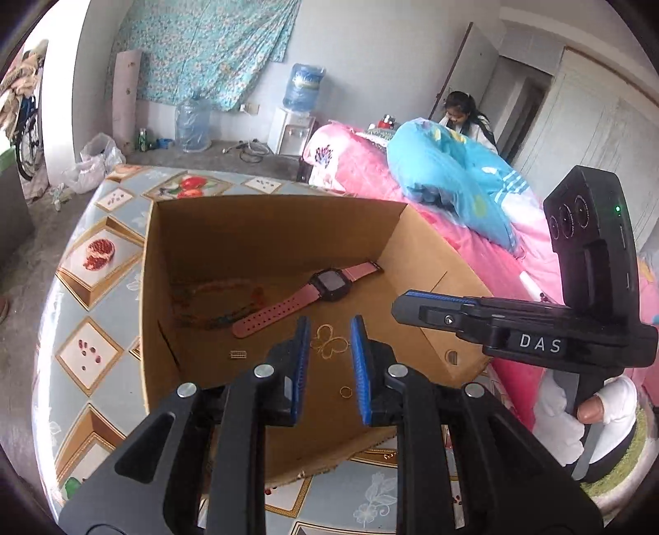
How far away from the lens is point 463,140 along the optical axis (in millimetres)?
736

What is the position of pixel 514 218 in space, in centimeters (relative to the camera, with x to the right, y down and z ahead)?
(47.6, -11.5, 52.8)

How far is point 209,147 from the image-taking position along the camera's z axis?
1.631m

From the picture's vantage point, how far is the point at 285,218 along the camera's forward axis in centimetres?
25.9

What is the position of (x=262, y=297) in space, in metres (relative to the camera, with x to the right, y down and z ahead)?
(-0.079, 0.040, 0.278)

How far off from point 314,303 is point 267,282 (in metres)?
0.061

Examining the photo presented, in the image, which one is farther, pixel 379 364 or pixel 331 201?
pixel 331 201

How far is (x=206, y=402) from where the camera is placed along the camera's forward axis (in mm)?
68

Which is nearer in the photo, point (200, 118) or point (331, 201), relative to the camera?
point (331, 201)

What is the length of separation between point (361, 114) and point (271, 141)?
83.3 cm

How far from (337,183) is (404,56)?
75.77 inches

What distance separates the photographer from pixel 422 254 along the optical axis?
0.309m

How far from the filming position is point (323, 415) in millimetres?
204

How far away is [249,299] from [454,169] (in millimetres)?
467

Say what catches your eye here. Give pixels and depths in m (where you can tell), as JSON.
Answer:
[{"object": "small gold ring", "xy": [345, 392]}, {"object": "open cardboard box", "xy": [272, 231], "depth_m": 0.263}]

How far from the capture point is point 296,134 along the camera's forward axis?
1765 millimetres

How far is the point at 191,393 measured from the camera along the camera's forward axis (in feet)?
0.212

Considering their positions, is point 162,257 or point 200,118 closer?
point 162,257
